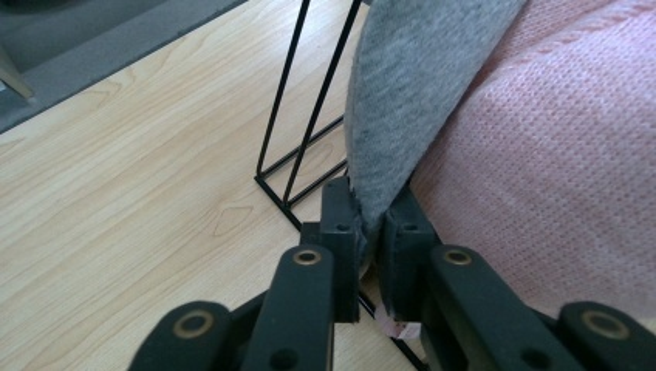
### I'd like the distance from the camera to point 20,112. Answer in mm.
1042 millimeters from the camera.

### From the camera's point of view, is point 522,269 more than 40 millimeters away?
Yes

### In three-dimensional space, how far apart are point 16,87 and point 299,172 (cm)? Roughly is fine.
Around 126 centimeters, point to point.

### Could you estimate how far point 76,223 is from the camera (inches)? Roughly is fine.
The camera is 9 inches from point 76,223.

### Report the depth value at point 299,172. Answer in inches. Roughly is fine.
Maybe 9 inches.

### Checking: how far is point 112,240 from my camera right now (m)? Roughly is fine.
Point 112,240 sits about 0.22 meters away.

